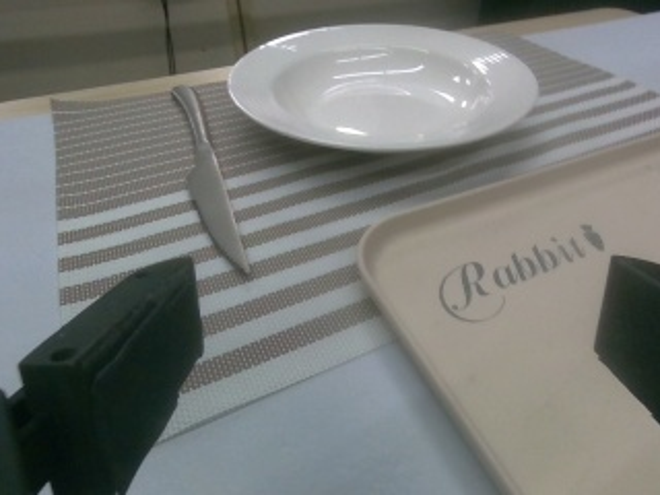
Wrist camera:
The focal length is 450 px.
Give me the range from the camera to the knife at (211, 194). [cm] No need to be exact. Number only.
26

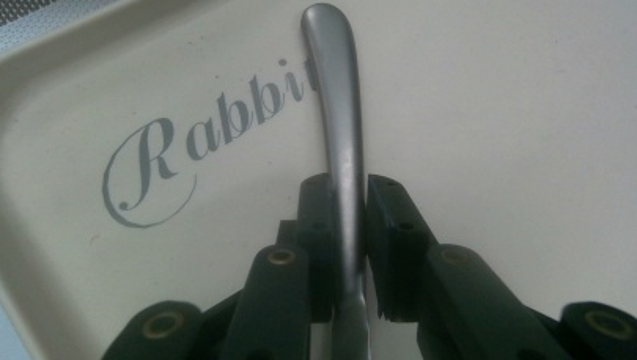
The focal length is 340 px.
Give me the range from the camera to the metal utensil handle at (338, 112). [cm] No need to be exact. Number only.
10

